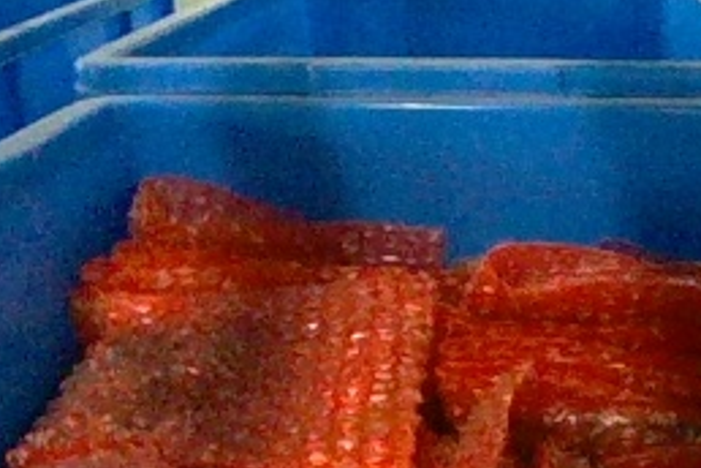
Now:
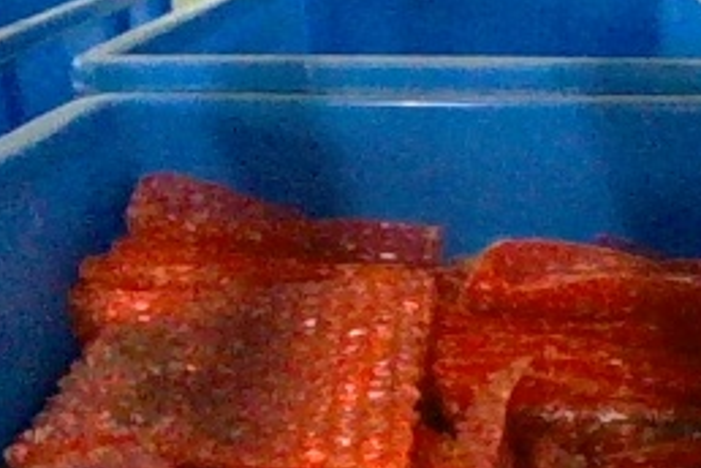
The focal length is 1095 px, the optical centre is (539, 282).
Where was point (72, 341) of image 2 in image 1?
[74, 344]
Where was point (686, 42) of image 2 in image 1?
[688, 44]
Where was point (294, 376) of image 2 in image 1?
[296, 379]
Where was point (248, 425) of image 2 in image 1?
[250, 429]
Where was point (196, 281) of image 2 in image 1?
[199, 284]
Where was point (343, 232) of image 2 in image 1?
[345, 235]
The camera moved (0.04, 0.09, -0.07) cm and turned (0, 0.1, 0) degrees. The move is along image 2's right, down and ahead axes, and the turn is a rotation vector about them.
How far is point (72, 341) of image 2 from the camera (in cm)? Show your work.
Match in image 1: (74, 344)
Lens distortion: small
Without the rotation = (74, 344) rotated by (0, -0.1, 0) degrees = (72, 344)
Disparity in y = 344 - 341 = 3 px, too small to triangulate
Depth by eye ≈ 44.5 cm
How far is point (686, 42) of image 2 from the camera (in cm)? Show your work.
Match in image 1: (688, 44)
Lens distortion: small
Without the rotation = (688, 44) rotated by (0, -0.1, 0) degrees = (686, 44)
Disparity in y = 44 - 42 = 2 px, too small to triangulate
Depth by eye ≈ 80.1 cm
